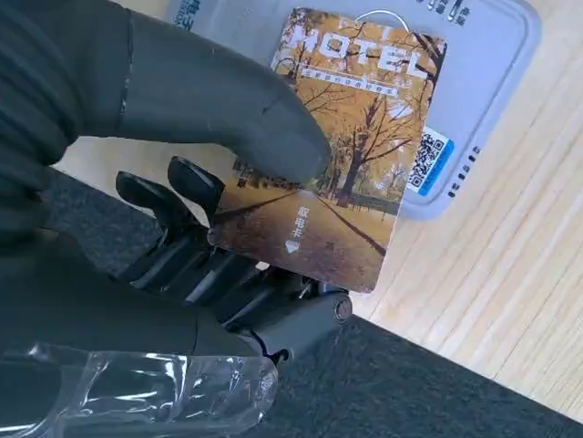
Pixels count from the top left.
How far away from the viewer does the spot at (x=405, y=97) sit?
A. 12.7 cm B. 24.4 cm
A

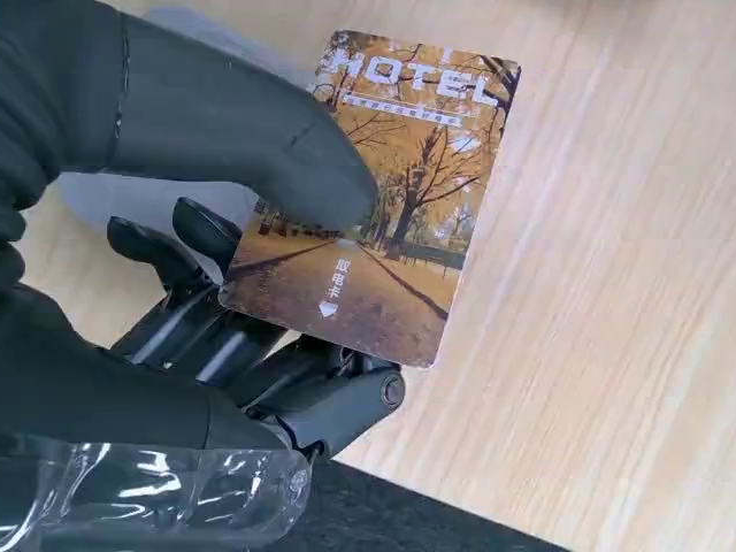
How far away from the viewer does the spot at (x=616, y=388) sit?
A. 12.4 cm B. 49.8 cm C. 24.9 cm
C

